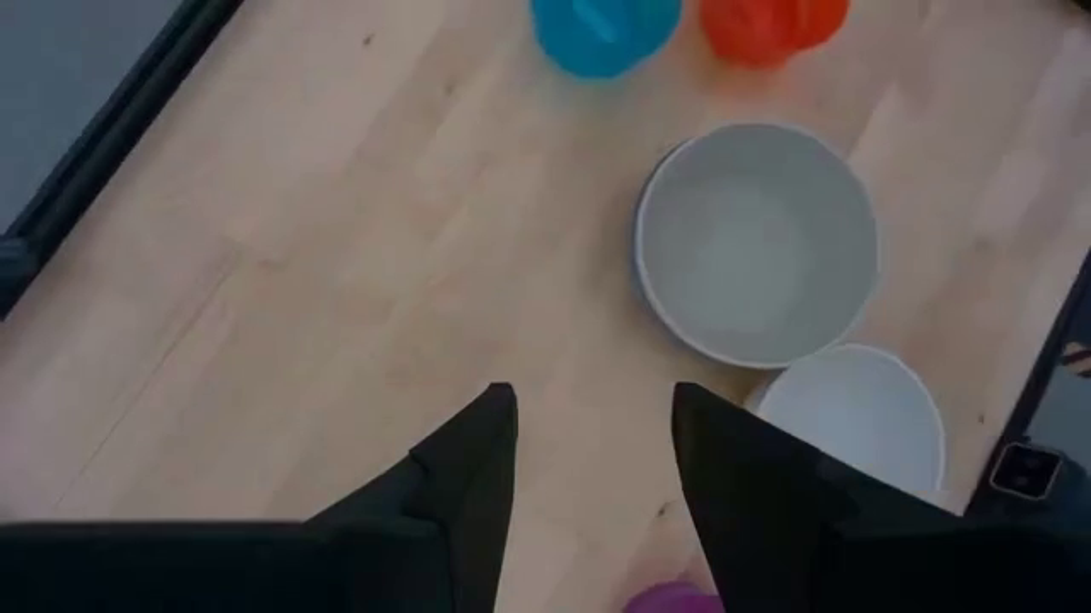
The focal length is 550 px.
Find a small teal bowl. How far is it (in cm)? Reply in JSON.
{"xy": [600, 34], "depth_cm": 45.3}
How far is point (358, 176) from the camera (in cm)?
41.4
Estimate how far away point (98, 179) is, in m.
0.38
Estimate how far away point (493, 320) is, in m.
0.42
